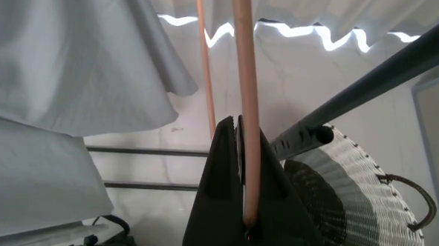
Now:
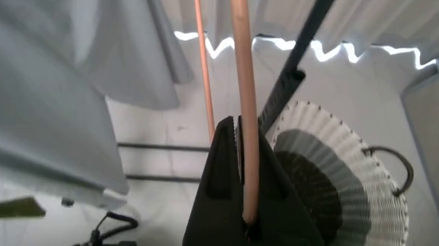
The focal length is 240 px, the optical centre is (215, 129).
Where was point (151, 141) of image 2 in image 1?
[141, 145]
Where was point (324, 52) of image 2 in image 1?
[333, 40]
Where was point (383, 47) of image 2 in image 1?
[397, 34]
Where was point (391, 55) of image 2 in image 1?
[405, 43]
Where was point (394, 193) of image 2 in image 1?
[409, 225]
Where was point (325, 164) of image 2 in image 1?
[332, 177]
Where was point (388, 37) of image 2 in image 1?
[406, 24]
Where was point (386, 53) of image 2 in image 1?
[399, 41]
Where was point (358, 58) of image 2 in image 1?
[369, 47]
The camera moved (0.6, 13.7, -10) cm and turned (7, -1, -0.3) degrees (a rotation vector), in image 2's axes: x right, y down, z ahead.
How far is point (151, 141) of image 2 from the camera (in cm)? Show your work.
Same point in image 1: (141, 145)
Lens distortion: small
Corrected for the turn = (141, 145) rotated by (-7, 1, 0.3) degrees = (144, 174)
Shift in y = 174 - 141 = 33 px
Pixels from centre = 174 - 129 = 45 px
Depth = (focal length × move down - pixels from centre × move ahead) / shift = (240 × 13.7 - 45 × (-10)) / 33 = (3288 - (-450)) / 33 = 3738 / 33 = 113.3 cm
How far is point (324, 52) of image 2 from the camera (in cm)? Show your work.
Same point in image 1: (333, 40)
Lens distortion: small
Corrected for the turn = (333, 40) rotated by (-7, 1, 0.3) degrees = (334, 72)
Shift in y = 72 - 52 = 20 px
Pixels from centre = 72 - 129 = -57 px
Depth = (focal length × move down - pixels from centre × move ahead) / shift = (240 × 13.7 - (-57) × (-10)) / 20 = (3288 - 570) / 20 = 2718 / 20 = 135.9 cm
